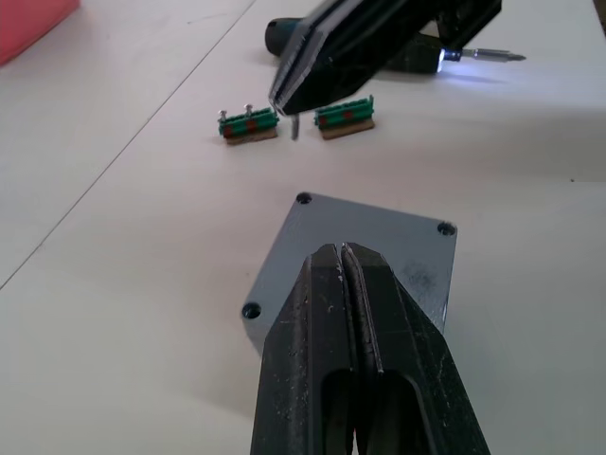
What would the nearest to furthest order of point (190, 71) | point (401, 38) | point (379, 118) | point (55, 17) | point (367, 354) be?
1. point (367, 354)
2. point (401, 38)
3. point (379, 118)
4. point (190, 71)
5. point (55, 17)

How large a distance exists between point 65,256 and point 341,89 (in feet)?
0.72

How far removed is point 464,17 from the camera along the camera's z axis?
0.466 ft

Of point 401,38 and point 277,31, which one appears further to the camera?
point 277,31

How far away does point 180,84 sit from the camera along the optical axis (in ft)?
1.23

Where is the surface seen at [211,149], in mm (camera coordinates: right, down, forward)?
(-74, -62, 305)

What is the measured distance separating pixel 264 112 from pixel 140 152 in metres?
0.11

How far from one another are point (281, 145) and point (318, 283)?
0.24m

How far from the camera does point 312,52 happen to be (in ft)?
0.43

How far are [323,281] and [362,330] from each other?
13 mm

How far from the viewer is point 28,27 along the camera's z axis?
0.43 metres

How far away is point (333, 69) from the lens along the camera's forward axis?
132mm

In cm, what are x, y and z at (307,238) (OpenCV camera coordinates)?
(0.2, 0.6, 16.9)

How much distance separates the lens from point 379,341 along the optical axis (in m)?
0.06

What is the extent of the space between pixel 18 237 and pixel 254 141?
0.19 meters

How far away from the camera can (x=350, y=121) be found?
0.30 m

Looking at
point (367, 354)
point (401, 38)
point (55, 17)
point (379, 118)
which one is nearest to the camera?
point (367, 354)

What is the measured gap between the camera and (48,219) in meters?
0.28

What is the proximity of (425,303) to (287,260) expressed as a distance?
0.06 m

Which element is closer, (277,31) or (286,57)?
(286,57)

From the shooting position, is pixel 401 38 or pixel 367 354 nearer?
pixel 367 354

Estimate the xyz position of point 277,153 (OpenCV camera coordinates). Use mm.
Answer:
(-20, -57, 294)

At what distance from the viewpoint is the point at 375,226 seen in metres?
0.16
